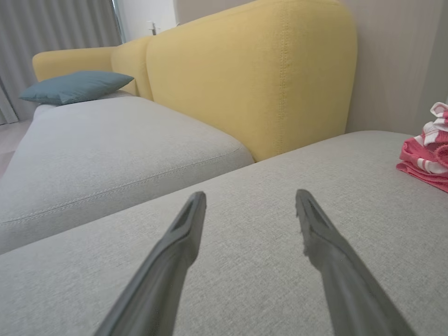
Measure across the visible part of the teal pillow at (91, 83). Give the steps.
Physical span ≈ 66.5 cm
Endpoints: (19, 96), (133, 77)
Span in pixels = √((133 - 19)² + (96 - 77)²) = 116 px
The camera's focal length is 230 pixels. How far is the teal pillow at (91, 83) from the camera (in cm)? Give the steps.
Depth = focal length × physical span / span in pixels = 230 × 66.5 / 116 = 131.9 cm
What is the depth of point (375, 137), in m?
0.509
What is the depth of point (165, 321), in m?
0.062
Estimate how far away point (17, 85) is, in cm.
246.5
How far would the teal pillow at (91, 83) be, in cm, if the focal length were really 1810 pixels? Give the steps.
Depth = focal length × physical span / span in pixels = 1810 × 66.5 / 116 = 1037.6 cm
